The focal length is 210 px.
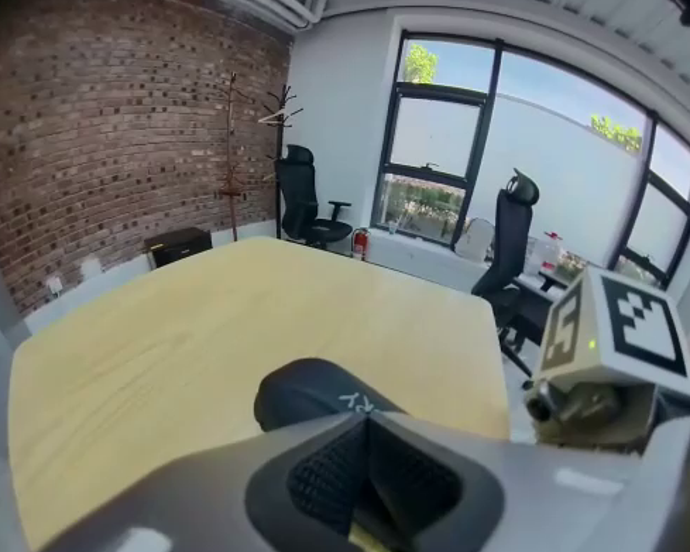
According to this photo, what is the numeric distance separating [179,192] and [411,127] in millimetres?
2084

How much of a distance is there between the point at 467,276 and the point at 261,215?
85.23 inches

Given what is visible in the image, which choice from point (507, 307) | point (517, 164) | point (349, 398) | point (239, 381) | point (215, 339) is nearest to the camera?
point (349, 398)

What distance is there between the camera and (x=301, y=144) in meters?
2.051

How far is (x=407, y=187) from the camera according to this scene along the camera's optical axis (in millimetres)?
2029

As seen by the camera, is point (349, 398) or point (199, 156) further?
point (199, 156)

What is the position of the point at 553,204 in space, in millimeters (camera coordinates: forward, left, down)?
(1359, -1808, -714)

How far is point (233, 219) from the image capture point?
176.8 centimetres

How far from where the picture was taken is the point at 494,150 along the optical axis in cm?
150.6

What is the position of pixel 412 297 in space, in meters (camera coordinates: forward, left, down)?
(0.339, -0.112, 0.034)

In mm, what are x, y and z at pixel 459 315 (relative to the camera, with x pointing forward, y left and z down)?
(298, -177, 59)

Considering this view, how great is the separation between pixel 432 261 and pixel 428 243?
263 millimetres

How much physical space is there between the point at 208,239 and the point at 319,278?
4.625ft

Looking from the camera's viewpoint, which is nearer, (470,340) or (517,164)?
(470,340)

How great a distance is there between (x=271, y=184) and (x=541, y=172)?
263.2 centimetres

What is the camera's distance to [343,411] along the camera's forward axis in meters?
0.109

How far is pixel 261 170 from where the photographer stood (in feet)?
6.875

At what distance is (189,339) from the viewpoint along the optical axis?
0.684 ft

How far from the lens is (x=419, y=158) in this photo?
1.861m

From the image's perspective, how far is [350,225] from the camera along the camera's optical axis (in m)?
2.127

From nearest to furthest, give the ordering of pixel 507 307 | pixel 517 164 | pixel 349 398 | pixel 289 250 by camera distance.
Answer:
pixel 349 398 < pixel 289 250 < pixel 507 307 < pixel 517 164

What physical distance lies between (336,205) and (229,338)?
6.405ft

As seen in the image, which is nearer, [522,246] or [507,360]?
[522,246]
